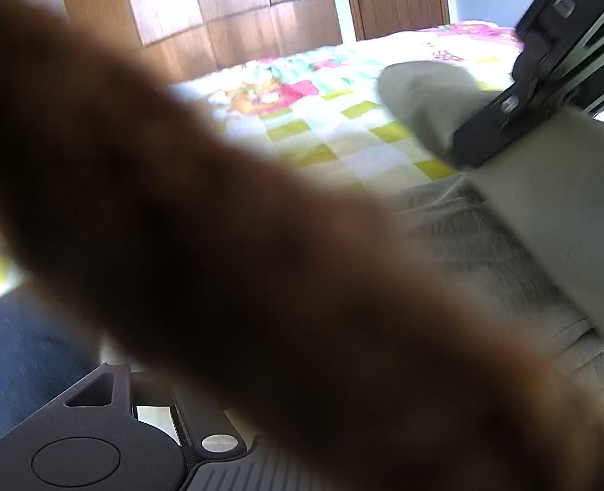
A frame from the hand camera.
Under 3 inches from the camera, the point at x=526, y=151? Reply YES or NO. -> NO
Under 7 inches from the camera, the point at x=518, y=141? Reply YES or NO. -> YES
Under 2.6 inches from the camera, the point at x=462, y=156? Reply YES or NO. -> NO
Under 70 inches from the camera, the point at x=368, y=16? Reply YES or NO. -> NO
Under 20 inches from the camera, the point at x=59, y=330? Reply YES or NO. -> YES
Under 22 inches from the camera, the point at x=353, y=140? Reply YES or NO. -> YES
